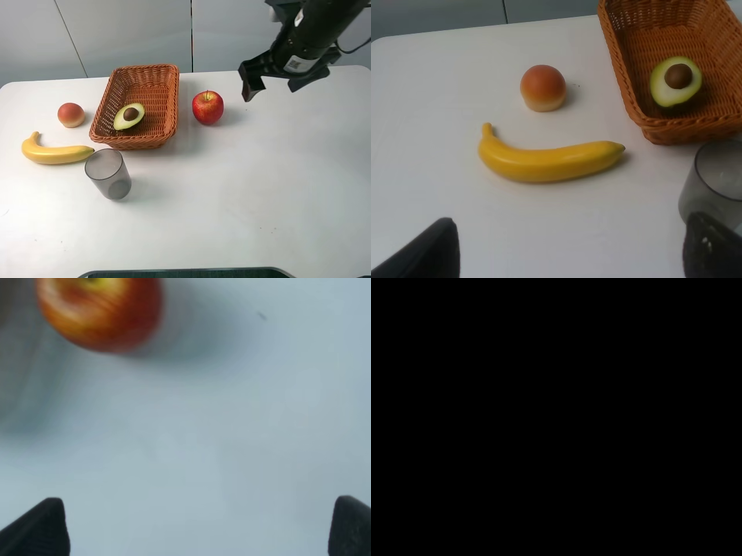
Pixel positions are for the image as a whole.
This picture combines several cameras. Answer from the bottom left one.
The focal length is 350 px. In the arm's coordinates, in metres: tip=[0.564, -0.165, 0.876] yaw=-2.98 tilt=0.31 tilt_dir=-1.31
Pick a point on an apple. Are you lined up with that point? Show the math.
Apple: at (99, 309)
Where the gripper would land: (196, 441)
Gap right in the picture ≈ -0.056 m
Gap up in the picture ≈ 0.087 m
Picture right, in the arm's axes = (cos(yaw), sin(yaw)) = (cos(-2.98), sin(-2.98)) = (-0.987, -0.161)
Picture up, in the arm's axes = (-sin(yaw), cos(yaw)) = (0.161, -0.987)
Move = gap right * picture right + gap up * picture up = -0.056 * (-0.987, -0.161) + 0.087 * (0.161, -0.987) = (0.069, -0.077) m
New position = tip + move = (0.564, -0.165) + (0.069, -0.077) = (0.633, -0.242) m
Distance to move = sqrt(0.069^2 + (-0.077)^2) = 0.103 m
Lined up (within 0.02 m)? 0.103 >= 0.02, so no
